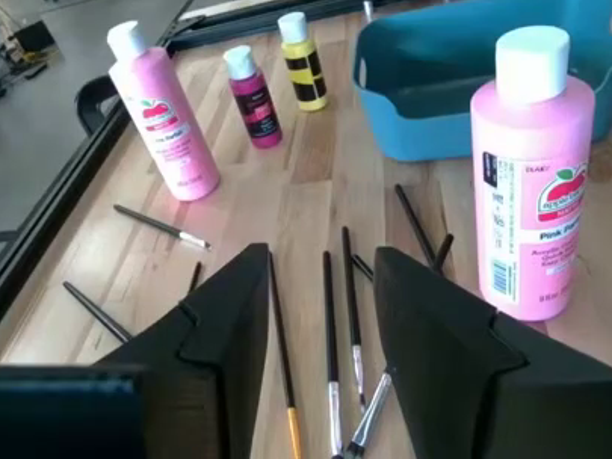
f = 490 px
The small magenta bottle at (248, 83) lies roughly 364mm from the fingertips.
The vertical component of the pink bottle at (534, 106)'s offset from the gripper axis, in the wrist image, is 19mm up.
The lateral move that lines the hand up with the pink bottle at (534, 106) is 97mm to the right.
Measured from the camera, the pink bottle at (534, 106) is 205mm away.
